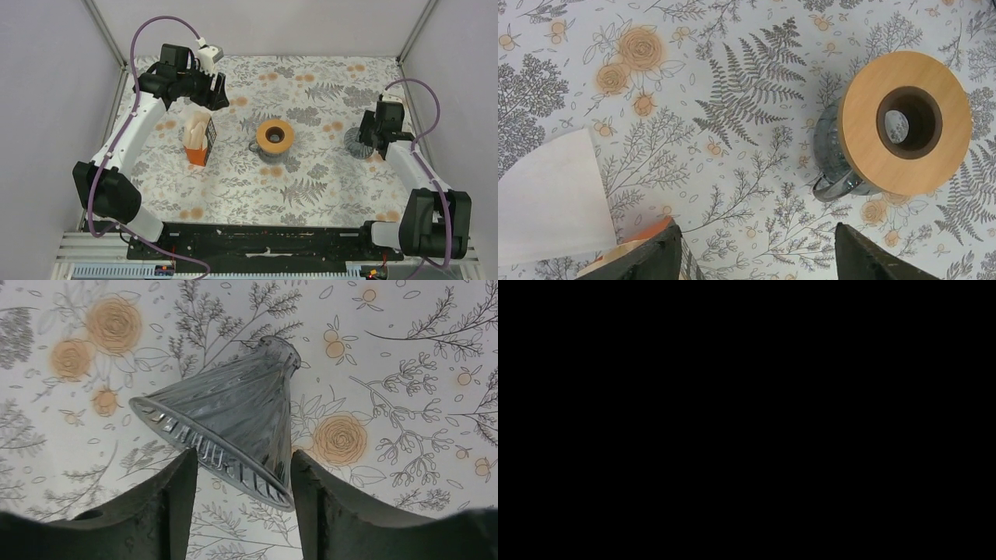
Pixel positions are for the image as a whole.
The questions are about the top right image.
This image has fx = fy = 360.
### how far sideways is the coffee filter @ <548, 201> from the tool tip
left by 20.0 centimetres

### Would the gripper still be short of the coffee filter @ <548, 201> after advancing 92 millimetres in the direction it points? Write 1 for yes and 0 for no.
1

